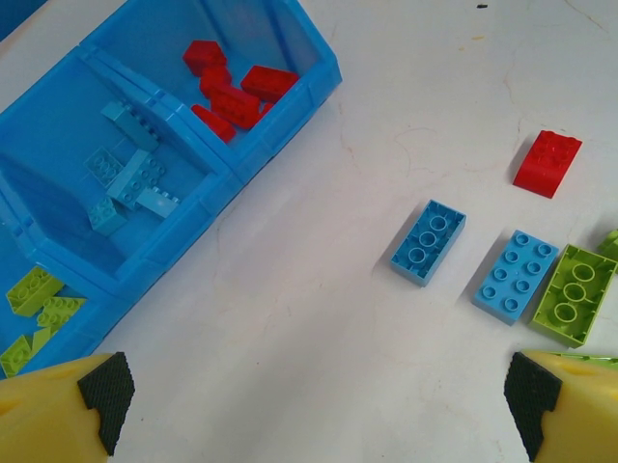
1. To back off from the small green brick at (x=17, y=354), should the gripper head right or left in the camera's view?
A: right
B: left
A
2. Someone who gets it right says the red lego at (x=552, y=153) is on which side of the gripper in the camera view, right or left?
A: left
B: right
B
3. If you stuck a marker halfway between the red lego at (x=552, y=153) and the small green brick at (x=17, y=354), which side of the marker would the small green brick at (x=17, y=354) be on, left or right?
A: left
B: right
A
